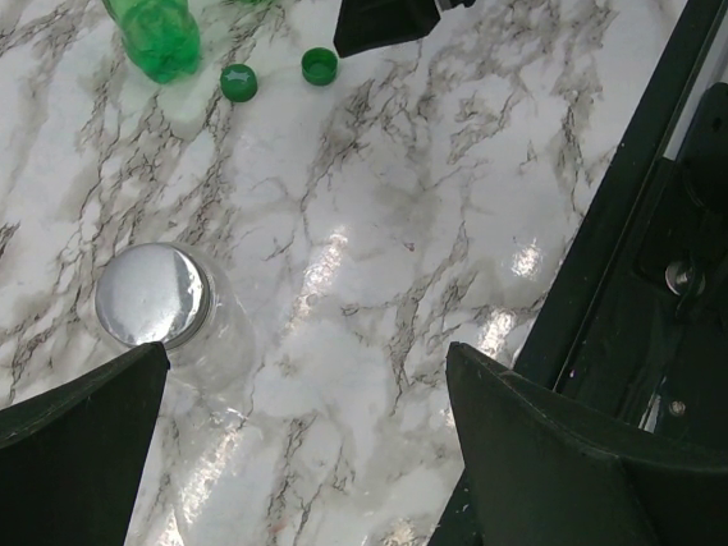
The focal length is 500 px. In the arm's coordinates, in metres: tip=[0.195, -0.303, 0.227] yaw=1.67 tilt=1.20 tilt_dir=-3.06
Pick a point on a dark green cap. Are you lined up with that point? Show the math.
Dark green cap: at (238, 78)
Where the gripper would land if it went straight down: (309, 415)
Gap right in the image ≈ -0.059 m
Gap up in the image ≈ 0.264 m
Image right, in the arm's axes = (cos(yaw), sin(yaw)) = (cos(1.67), sin(1.67)) = (-0.099, 0.995)
Image up, in the arm's axes = (-sin(yaw), cos(yaw)) = (-0.995, -0.099)
Move = gap right * image right + gap up * image up = -0.059 * (-0.099, 0.995) + 0.264 * (-0.995, -0.099) = (-0.257, -0.085) m
Target = tip + move = (0.195, -0.303) + (-0.257, -0.085) = (-0.062, -0.388) m
Length of the move = sqrt((-0.257)^2 + (-0.085)^2) = 0.271 m
Lined up (within 0.02 m)? 0.271 >= 0.02, so no
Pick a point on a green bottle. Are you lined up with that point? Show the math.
Green bottle: at (150, 8)
Where the gripper would land if it went straight down: (309, 415)
Gap right in the image ≈ -0.112 m
Gap up in the image ≈ 0.268 m
Image right, in the arm's axes = (cos(yaw), sin(yaw)) = (cos(1.67), sin(1.67)) = (-0.099, 0.995)
Image up, in the arm's axes = (-sin(yaw), cos(yaw)) = (-0.995, -0.099)
Move = gap right * image right + gap up * image up = -0.112 * (-0.099, 0.995) + 0.268 * (-0.995, -0.099) = (-0.256, -0.138) m
Target = tip + move = (0.195, -0.303) + (-0.256, -0.138) = (-0.061, -0.441) m
Length of the move = sqrt((-0.256)^2 + (-0.138)^2) = 0.291 m
Lined up (within 0.02 m)? 0.291 >= 0.02, so no
